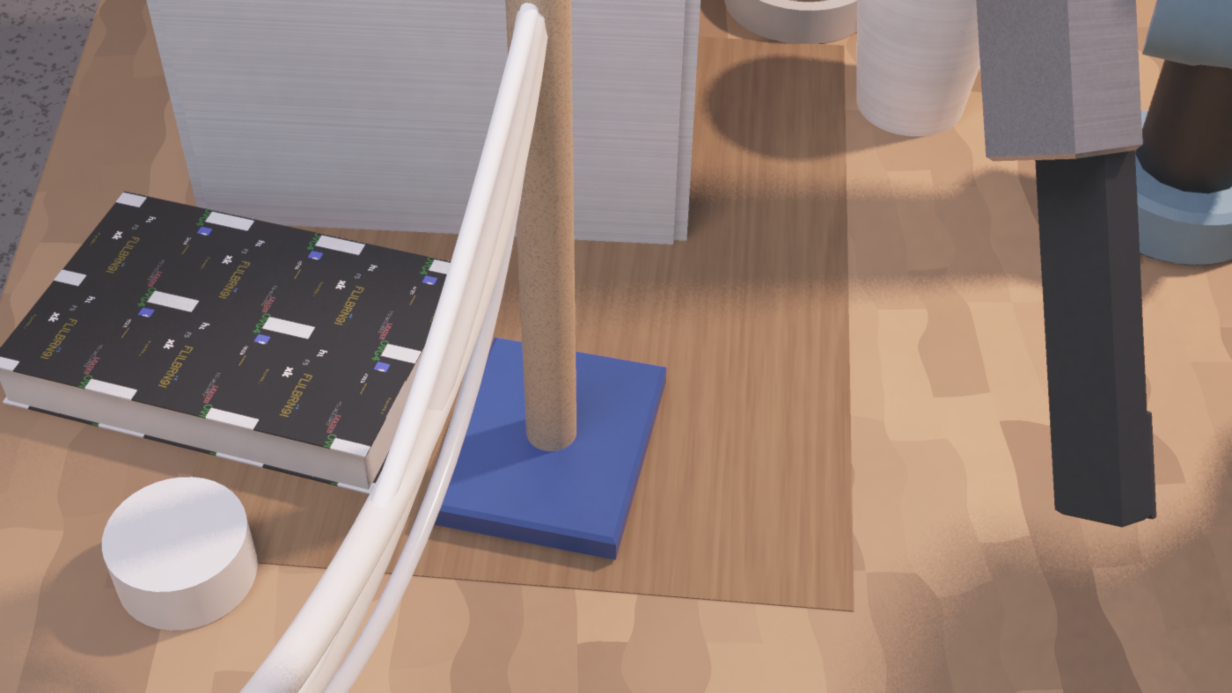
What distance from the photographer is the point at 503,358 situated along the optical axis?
2.406 ft

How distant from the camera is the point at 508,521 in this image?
669mm

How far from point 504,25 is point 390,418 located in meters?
0.189

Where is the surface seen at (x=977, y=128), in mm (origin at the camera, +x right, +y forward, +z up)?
(205, 882, 124)

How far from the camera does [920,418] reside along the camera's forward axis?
28.78 inches

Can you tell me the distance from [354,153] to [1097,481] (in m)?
0.533

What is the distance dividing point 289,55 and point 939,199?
0.350m

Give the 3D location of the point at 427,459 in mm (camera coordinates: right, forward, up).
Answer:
(-57, 473, -34)

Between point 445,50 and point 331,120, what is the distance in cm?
7.5

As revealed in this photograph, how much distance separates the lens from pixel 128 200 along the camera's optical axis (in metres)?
0.791

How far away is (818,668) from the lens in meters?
0.636

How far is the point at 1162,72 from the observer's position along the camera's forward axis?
774mm

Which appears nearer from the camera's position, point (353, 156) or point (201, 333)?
point (201, 333)

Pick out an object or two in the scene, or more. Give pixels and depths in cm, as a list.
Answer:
- book (231,339): 72.3 cm

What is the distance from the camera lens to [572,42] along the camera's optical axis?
724mm

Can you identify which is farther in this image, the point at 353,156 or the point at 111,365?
the point at 353,156

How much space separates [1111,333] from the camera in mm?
306

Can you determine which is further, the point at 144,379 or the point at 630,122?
the point at 630,122
